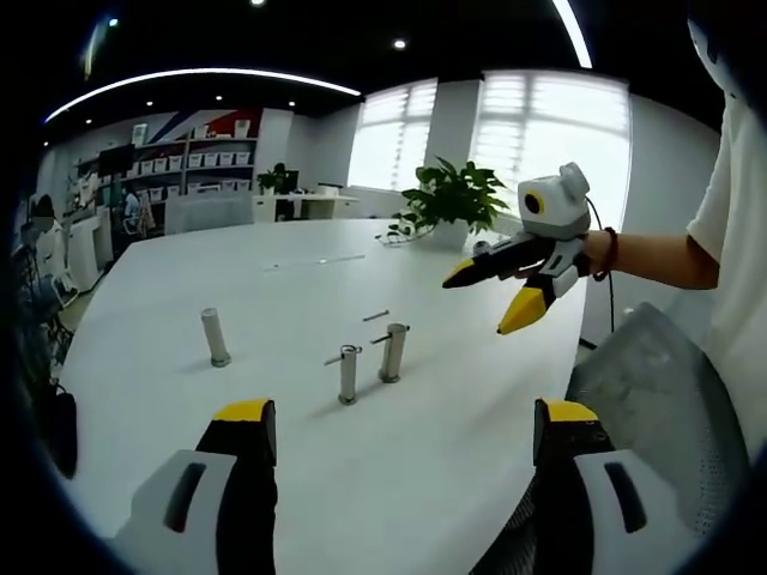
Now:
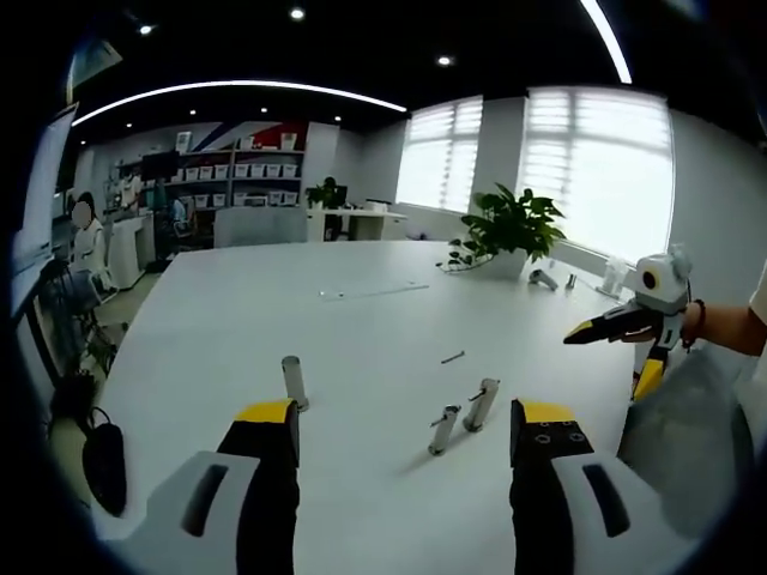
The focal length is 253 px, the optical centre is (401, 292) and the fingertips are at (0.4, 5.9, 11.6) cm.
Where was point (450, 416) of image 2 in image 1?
[348, 355]
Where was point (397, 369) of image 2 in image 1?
[318, 326]
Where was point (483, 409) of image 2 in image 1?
[395, 357]
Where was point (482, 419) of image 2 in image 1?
[396, 370]
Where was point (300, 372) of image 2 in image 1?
[219, 323]
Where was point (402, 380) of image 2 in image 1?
[321, 335]
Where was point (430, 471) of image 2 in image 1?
[342, 418]
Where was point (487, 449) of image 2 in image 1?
[402, 398]
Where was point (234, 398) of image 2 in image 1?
[176, 364]
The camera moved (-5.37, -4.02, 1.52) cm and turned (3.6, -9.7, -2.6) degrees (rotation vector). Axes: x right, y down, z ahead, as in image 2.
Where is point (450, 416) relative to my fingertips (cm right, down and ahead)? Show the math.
Same point in image 1: (348, 355)
Lens distortion: too large to triangulate
Depth ≈ 19.5 cm
Right of the camera ≈ 4.1 cm
Down from the camera ≈ 10.6 cm
From the fingertips = (right, down, depth) - fingertips = (4.1, 10.6, 19.5) - (0.4, 5.9, 11.6) = (3.7, 4.7, 7.9) cm
Between the fingers? no
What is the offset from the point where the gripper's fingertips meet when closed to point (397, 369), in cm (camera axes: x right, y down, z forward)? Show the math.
Same point in image 1: (318, 326)
Lens distortion: too large to triangulate
Depth ≈ 34.2 cm
Right of the camera ≈ -0.6 cm
Down from the camera ≈ 10.8 cm
From the fingertips = (right, down, depth) - fingertips = (-0.6, 10.8, 34.2) - (0.4, 5.9, 11.6) = (-1.0, 4.9, 22.6) cm
Between the fingers? no
